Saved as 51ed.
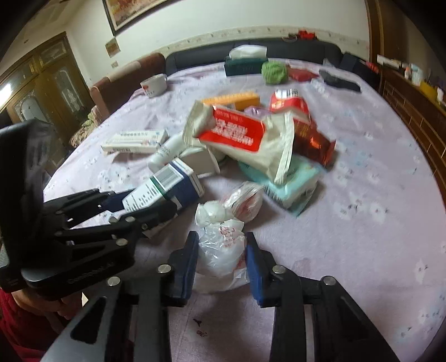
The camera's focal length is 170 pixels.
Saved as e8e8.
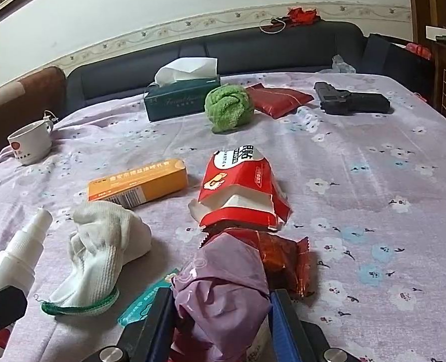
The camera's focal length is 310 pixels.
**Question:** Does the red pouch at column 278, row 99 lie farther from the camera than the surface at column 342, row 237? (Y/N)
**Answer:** Y

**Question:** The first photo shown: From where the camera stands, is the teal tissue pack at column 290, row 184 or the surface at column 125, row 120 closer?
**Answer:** the teal tissue pack at column 290, row 184

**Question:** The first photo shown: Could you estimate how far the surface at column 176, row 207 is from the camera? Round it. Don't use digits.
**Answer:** sixteen centimetres

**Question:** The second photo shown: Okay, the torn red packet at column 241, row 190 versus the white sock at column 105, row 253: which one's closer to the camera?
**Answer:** the white sock

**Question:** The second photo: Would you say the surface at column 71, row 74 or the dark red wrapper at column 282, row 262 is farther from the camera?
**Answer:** the surface at column 71, row 74

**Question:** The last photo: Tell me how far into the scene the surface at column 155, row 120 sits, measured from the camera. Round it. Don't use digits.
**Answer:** fifty-six centimetres

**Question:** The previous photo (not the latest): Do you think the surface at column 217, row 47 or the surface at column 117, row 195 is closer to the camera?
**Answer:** the surface at column 117, row 195

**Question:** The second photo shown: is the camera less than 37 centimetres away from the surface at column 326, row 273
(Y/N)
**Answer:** Y

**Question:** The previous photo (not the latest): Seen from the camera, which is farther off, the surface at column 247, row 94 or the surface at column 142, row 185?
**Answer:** the surface at column 247, row 94

